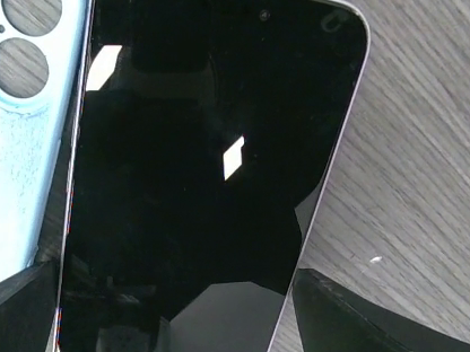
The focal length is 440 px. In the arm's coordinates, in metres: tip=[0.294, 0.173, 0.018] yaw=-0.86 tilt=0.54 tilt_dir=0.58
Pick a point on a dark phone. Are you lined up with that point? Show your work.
Dark phone: at (218, 88)
Going straight down, the gripper lands at: (172, 275)
Error right in the picture ≈ 0.013 m
Error up in the picture ≈ 0.061 m
Picture right, in the arm's axes = (cos(yaw), sin(yaw)) = (cos(-0.86), sin(-0.86)) = (0.652, -0.758)
Picture up, in the arm's axes = (-sin(yaw), cos(yaw)) = (0.758, 0.652)
Move = error right * picture right + error up * picture up = 0.013 * (0.652, -0.758) + 0.061 * (0.758, 0.652) = (0.055, 0.030) m
New position = tip + move = (0.294, 0.173) + (0.055, 0.030) = (0.349, 0.203) m
Distance to move = sqrt(0.055^2 + 0.030^2) = 0.063 m
Lined up (within 0.02 m)? 0.063 >= 0.02, so no
